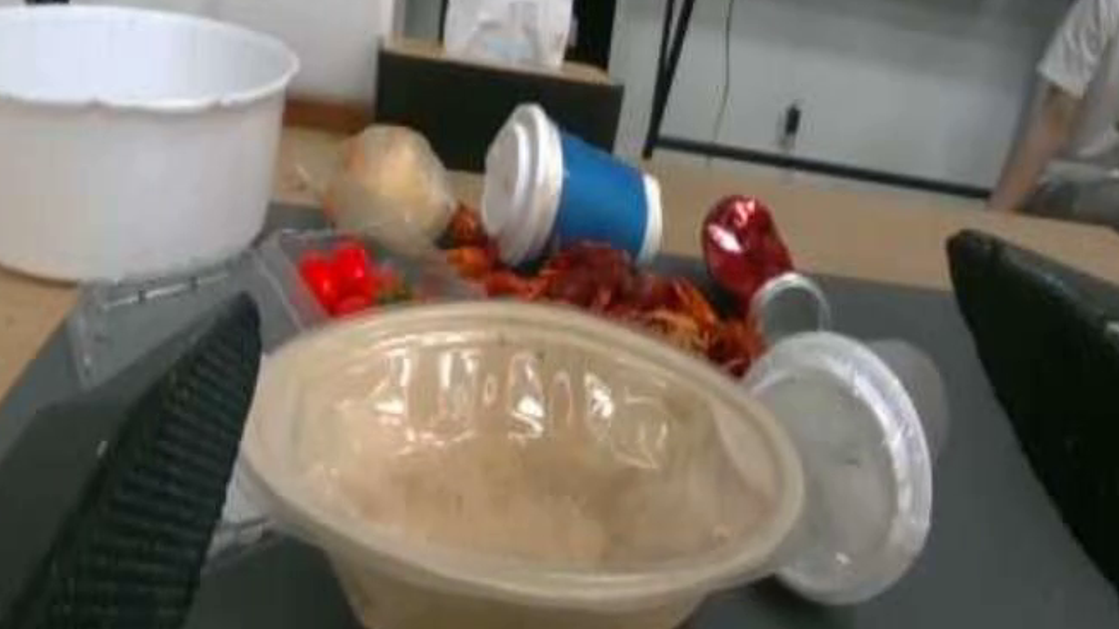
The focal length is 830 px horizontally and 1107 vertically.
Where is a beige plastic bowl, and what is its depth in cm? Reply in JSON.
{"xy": [529, 482], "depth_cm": 33.6}
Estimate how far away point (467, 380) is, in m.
0.337
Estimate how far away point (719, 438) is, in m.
0.320
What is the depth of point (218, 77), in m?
0.596
